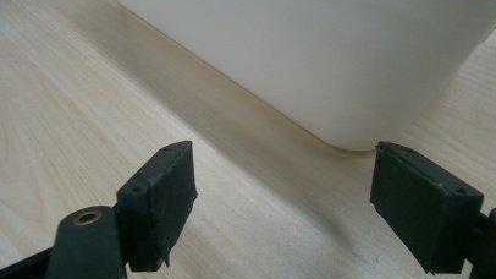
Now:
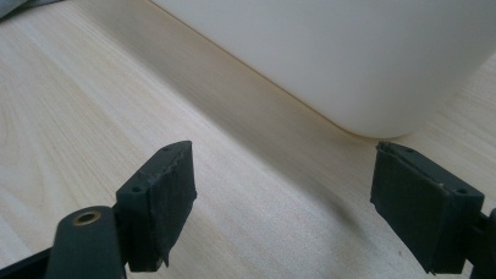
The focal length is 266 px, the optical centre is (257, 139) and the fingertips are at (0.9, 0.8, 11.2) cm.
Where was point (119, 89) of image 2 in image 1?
[114, 107]
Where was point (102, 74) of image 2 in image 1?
[98, 93]
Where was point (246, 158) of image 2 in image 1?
[233, 171]
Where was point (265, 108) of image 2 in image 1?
[252, 123]
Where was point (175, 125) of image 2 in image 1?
[167, 141]
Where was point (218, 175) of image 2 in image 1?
[206, 188]
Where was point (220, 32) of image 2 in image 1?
[209, 52]
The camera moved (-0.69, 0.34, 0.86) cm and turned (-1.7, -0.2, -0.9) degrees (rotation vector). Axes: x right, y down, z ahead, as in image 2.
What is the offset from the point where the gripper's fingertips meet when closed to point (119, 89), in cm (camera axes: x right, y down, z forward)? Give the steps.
In image 1: (114, 107)
Lens distortion: small
Corrected for the turn = (114, 107) rotated by (1.7, 0.2, 0.9) degrees = (115, 97)
Parallax in y = 97 - 89 = 8 px, too small to triangulate
Depth by eye ≈ 15.7 cm
Right of the camera ≈ -8.3 cm
Down from the camera ≈ -2.9 cm
From the fingertips = (right, down, depth) - fingertips = (-8.3, -2.9, 15.7) - (0.9, 0.8, 11.2) = (-9.2, -3.7, 4.5) cm
Would closing now pinch that exact spot? no
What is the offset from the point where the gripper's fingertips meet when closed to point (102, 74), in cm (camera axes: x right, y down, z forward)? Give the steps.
In image 1: (98, 93)
Lens distortion: small
Corrected for the turn = (98, 93) rotated by (1.7, 0.2, 0.9) degrees = (99, 82)
Parallax in y = 82 - 74 = 8 px, too small to triangulate
Depth by eye ≈ 16.4 cm
Right of the camera = (x - centre x) × depth / focal length = (102 - 257) × 16.4 / 266 = -9.6 cm
Down from the camera = (y - centre y) × depth / focal length = (74 - 139) × 16.4 / 266 = -4.0 cm
From the fingertips = (right, down, depth) - fingertips = (-9.6, -4.0, 16.4) - (0.9, 0.8, 11.2) = (-10.5, -4.8, 5.2) cm
Would closing now pinch that exact spot? no
